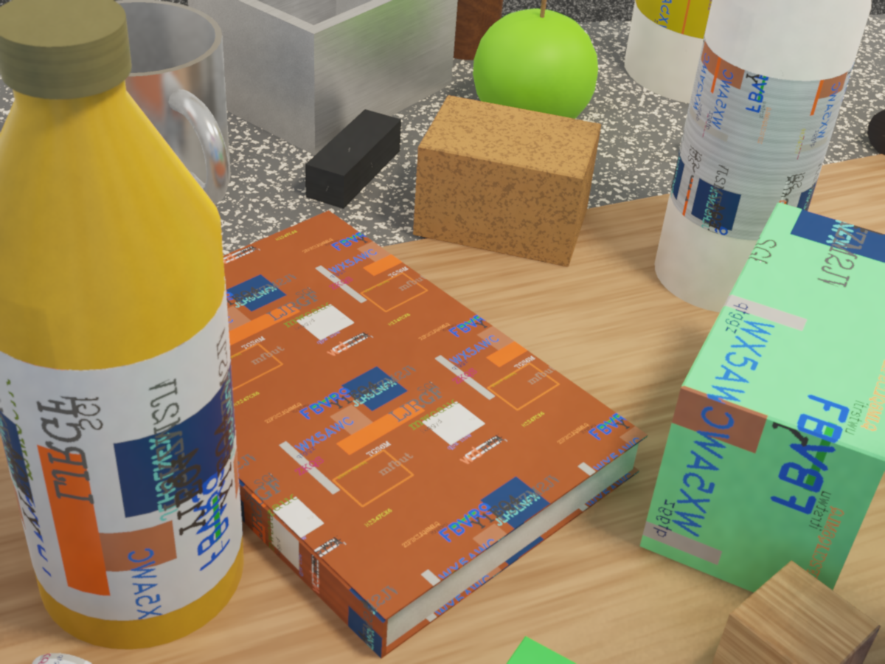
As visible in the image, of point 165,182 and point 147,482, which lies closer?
point 165,182

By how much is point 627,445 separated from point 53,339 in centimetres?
21.7

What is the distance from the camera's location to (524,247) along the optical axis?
1.779ft

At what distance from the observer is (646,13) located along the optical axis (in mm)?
670

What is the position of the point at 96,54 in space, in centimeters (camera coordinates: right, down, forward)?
(-7.8, -6.3, 26.5)

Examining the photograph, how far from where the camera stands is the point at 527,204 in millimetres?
528

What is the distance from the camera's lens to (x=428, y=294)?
0.488 metres

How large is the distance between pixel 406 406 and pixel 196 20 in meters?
0.240

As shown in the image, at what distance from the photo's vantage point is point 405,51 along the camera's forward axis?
629 millimetres

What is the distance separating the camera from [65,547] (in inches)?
13.42

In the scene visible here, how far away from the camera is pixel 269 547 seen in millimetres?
404

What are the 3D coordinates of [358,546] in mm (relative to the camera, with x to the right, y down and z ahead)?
(-28, 70, 382)

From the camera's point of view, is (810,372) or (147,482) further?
(810,372)

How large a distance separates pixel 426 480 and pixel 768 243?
6.03 inches

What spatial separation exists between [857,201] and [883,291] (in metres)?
0.209

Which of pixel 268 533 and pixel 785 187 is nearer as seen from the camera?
pixel 268 533

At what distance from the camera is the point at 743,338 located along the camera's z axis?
1.267 ft

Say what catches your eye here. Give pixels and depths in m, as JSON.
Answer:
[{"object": "box", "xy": [505, 179], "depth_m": 0.523}, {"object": "block", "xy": [352, 158], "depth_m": 0.571}]
